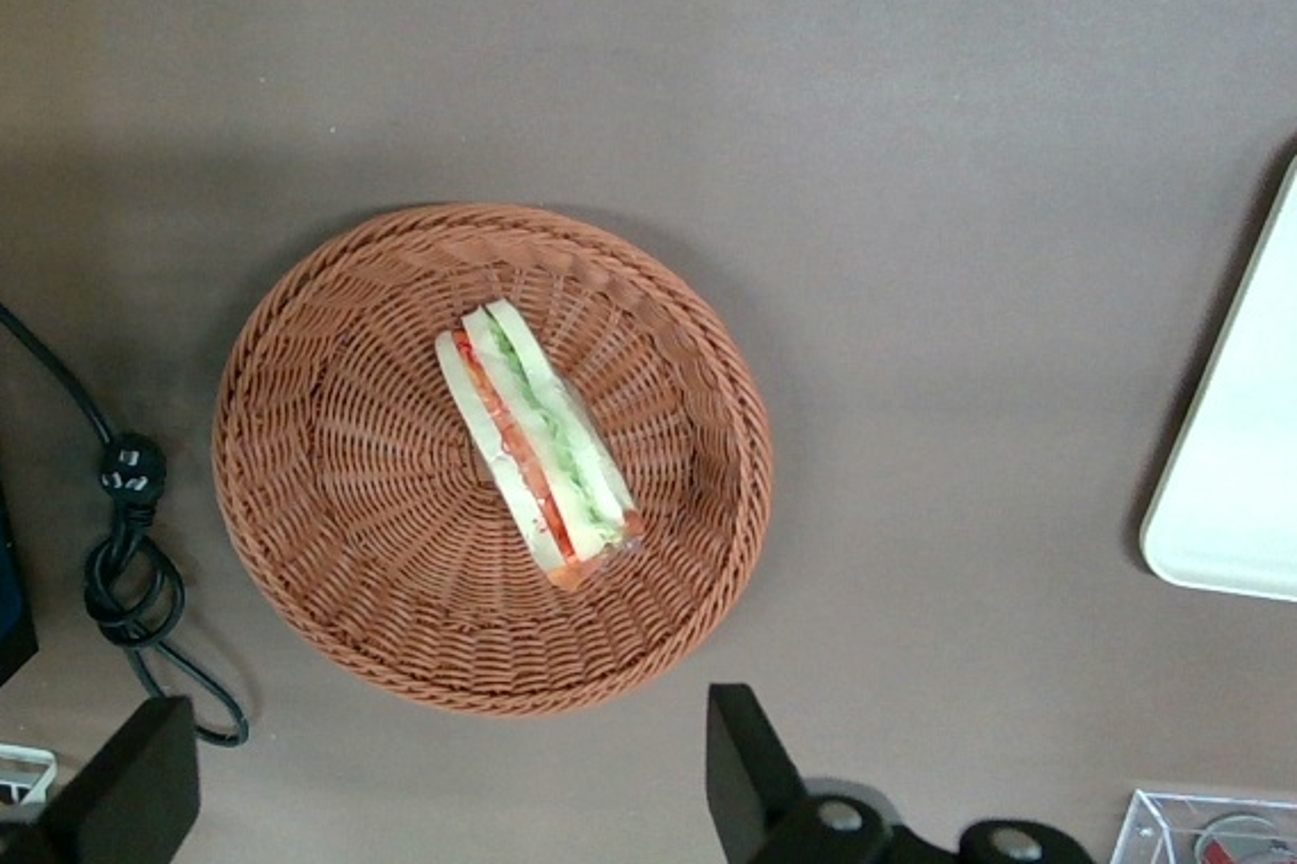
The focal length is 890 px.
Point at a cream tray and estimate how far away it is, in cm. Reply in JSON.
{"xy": [1234, 461], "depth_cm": 49.0}
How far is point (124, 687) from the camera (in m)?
0.592
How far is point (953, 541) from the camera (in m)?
0.519
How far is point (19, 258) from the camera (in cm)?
49.0
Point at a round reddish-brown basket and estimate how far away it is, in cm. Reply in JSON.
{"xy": [338, 530], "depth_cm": 52.2}
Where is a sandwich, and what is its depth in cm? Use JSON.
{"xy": [534, 438], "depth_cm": 41.2}
